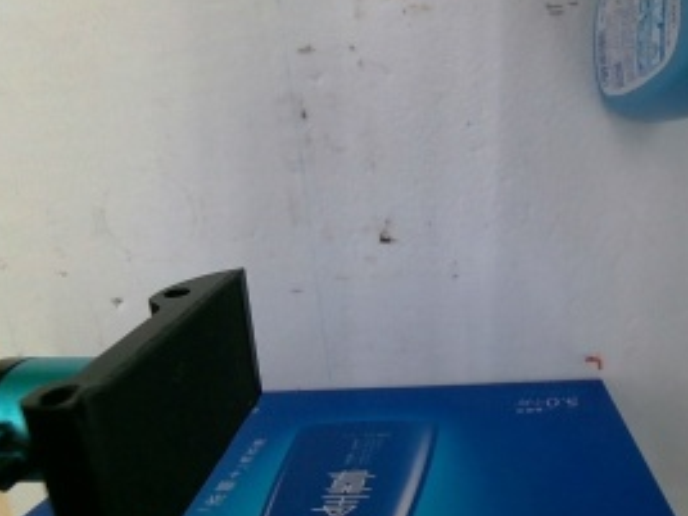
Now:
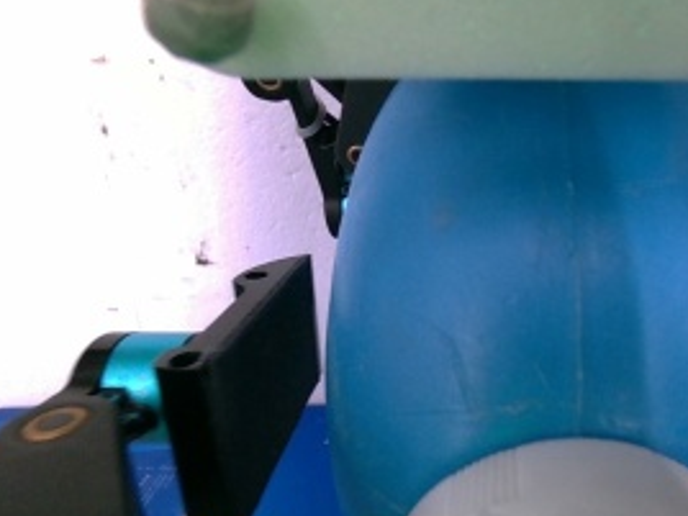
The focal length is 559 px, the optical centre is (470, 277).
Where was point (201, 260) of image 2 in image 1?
[384, 238]
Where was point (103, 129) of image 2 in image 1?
[303, 114]
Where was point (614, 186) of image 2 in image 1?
out of view
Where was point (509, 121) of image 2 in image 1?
out of view
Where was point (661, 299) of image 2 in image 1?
out of view
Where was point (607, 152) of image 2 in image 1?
out of view
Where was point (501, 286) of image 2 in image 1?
out of view
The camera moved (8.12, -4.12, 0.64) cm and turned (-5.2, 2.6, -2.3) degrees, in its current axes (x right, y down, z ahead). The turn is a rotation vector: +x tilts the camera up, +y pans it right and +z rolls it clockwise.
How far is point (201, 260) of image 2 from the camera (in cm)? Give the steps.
Same point in image 1: (384, 238)
Lens distortion: small
Without the rotation = (384, 238) rotated by (5.2, -2.6, 2.3) degrees = (359, 182)
Shift in x = 359 − 201 = 158 px
Pixels from centre = 359 − 470 = -111 px
Depth = (focal length × move right − pixels from centre × move ahead) ÷ shift = (559 × 8.12 − (-111) × 0.64) ÷ 158 = (4539.08 − (-71.04)) ÷ 158 = 4610.12 ÷ 158 = 29.2 cm
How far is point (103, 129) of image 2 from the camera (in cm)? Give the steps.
Same point in image 1: (303, 114)
Lens distortion: small
Without the rotation = (303, 114) rotated by (5.2, -2.6, 2.3) degrees = (277, 47)
Shift in x = 277 − 103 = 174 px
Pixels from centre = 277 − 470 = -193 px
Depth = (focal length × move right − pixels from centre × move ahead) ÷ shift = (559 × 8.12 − (-193) × 0.64) ÷ 174 = (4539.08 − (-123.52)) ÷ 174 = 4662.6 ÷ 174 = 26.8 cm
